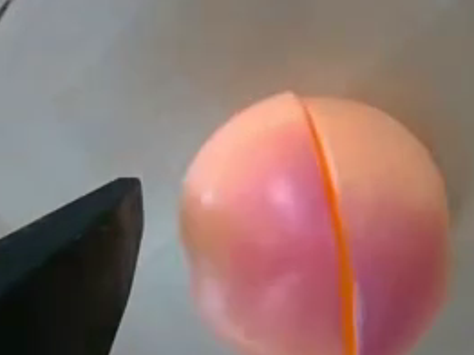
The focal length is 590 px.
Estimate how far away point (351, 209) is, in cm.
9.6
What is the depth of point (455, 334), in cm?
14.8
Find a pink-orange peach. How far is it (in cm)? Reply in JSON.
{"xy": [315, 234], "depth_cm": 9.6}
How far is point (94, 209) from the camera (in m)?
0.087
